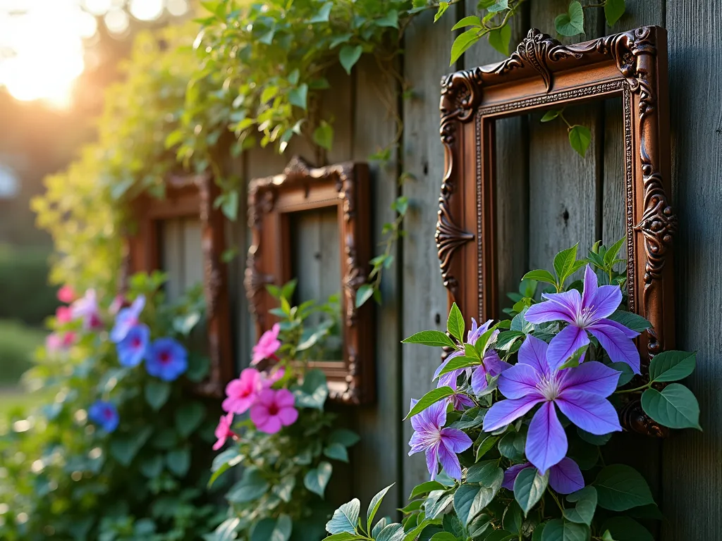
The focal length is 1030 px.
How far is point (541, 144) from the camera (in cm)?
114.9
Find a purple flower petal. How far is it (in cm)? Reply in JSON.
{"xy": [546, 439], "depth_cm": 91.7}
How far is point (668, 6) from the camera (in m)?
1.03
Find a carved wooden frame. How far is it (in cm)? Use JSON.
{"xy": [534, 93], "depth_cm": 110.5}
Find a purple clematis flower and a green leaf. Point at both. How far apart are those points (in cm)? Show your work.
Purple clematis flower: pixel (553, 394), depth: about 93.8 cm
Green leaf: pixel (622, 488), depth: about 98.6 cm
Offset across the image: about 12.1 cm
Depth offset = 98.6 - 93.8 = 4.8 cm
Straight-line distance = sqrt(offset across the image^2 + depth offset^2) = sqrt(12.1^2 + 4.8^2) = 13.0 cm
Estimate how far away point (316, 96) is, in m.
1.42
